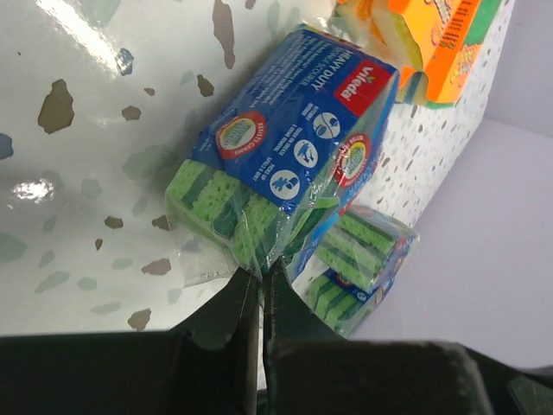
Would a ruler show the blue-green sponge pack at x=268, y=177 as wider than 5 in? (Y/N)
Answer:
N
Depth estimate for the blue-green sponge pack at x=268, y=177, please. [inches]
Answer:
Roughly 5.2 in
